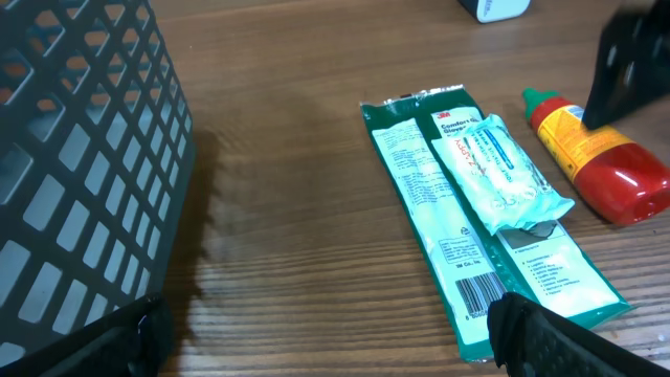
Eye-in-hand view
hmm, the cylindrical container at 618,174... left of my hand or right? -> Right
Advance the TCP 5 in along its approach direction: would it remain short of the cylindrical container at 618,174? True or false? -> True
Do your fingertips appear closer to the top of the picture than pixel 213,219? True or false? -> False
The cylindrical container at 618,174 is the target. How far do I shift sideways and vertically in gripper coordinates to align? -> 9.5 in to the right and 1.7 in down
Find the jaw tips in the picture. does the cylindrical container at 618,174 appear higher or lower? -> Higher
